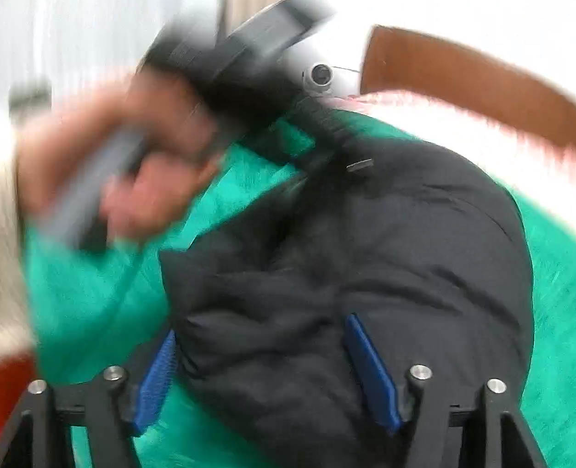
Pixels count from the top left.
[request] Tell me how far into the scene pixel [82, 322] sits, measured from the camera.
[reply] 21.6cm
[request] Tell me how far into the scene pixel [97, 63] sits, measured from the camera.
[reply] 166.5cm
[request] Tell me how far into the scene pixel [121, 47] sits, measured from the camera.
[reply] 173.9cm
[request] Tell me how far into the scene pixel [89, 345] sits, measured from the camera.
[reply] 20.1cm
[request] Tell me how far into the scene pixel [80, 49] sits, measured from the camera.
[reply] 148.7cm
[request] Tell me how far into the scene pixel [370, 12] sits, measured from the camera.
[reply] 147.6cm
